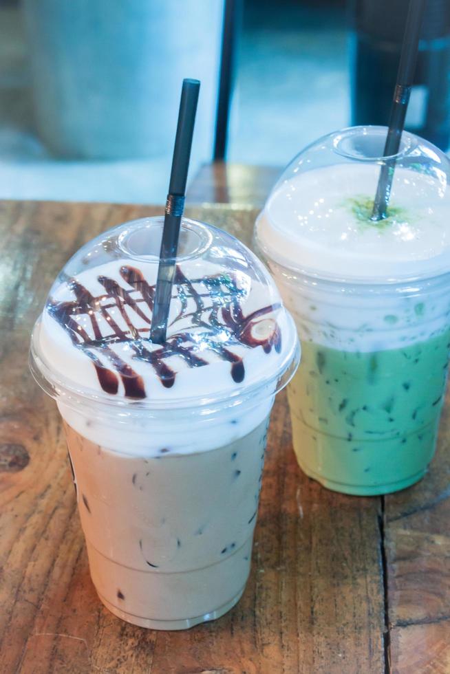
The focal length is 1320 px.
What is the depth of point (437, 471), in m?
0.63
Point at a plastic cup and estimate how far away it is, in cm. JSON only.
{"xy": [166, 413], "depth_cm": 47.4}
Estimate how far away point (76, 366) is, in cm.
48.5
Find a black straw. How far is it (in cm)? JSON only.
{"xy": [175, 208], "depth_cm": 48.3}
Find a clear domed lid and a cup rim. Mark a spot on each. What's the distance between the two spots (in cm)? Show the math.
Clear domed lid: pixel (198, 331), depth ~ 49.0 cm
Cup rim: pixel (160, 404), depth ~ 47.2 cm
Gap in the image plane ~ 2.9 cm
Depth gap = 49.0 - 47.2 = 1.8 cm
Distance = sqrt(gap in the image plane**2 + depth gap**2) = sqrt(2.9**2 + 1.8**2) = 3.4 cm
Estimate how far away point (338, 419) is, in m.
0.61
